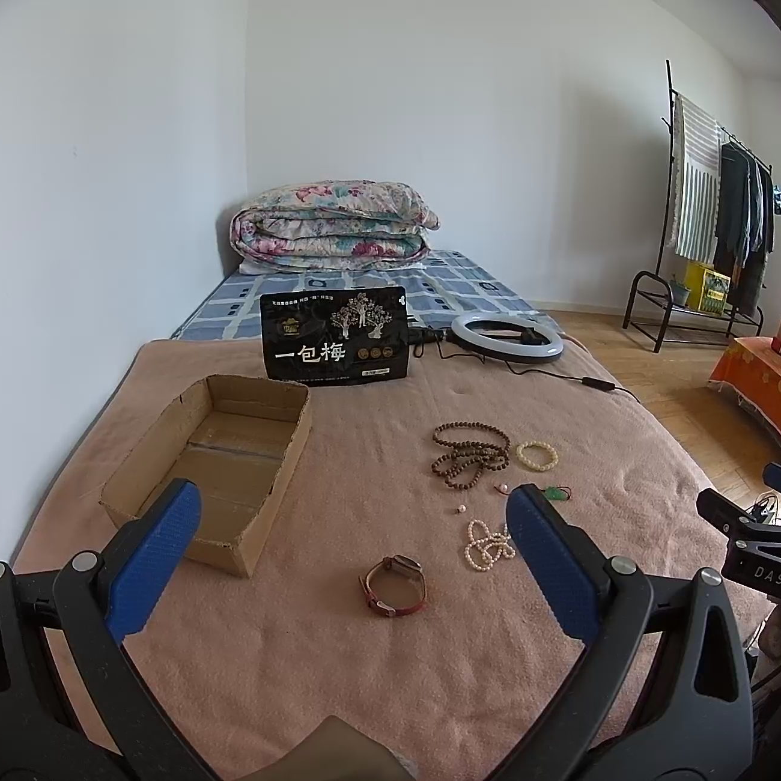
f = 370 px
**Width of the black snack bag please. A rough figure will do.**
About 6 inches

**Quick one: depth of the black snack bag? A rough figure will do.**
About 23 inches

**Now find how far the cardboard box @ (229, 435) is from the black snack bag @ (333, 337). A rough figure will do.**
About 9 inches

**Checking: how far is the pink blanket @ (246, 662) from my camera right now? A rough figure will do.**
About 9 inches

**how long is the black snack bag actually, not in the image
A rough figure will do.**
About 9 inches

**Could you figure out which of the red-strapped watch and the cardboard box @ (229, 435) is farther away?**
The cardboard box

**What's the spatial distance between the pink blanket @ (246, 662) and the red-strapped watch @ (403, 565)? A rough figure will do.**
About 7 inches

